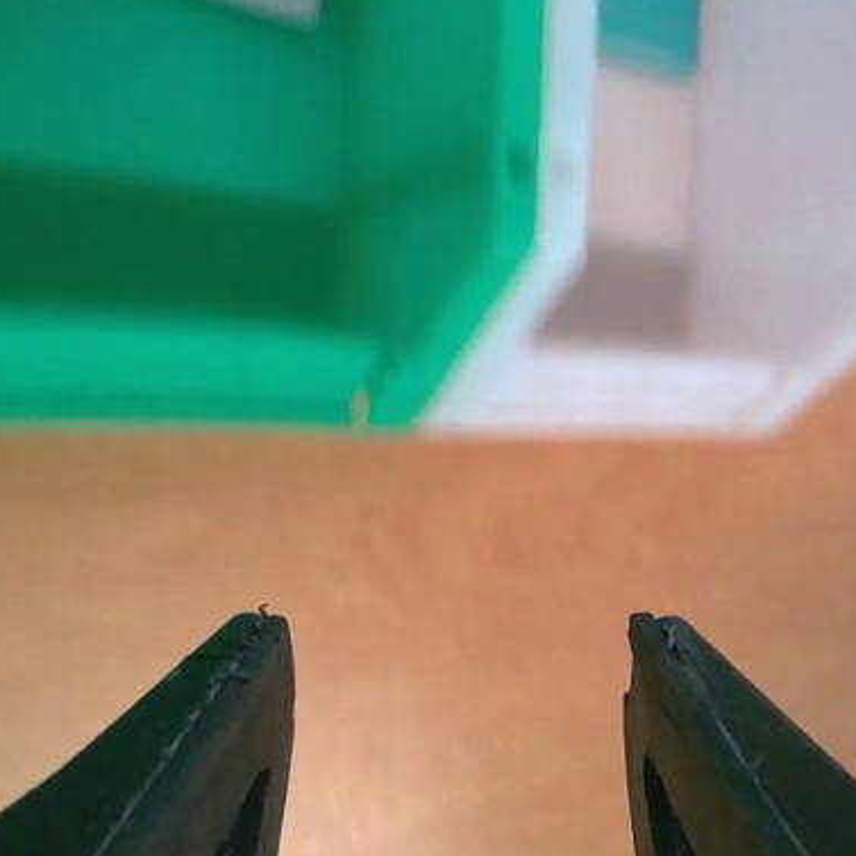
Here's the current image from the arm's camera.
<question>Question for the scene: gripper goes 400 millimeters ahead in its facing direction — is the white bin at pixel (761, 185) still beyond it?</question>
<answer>No</answer>
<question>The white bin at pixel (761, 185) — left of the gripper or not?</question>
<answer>No</answer>
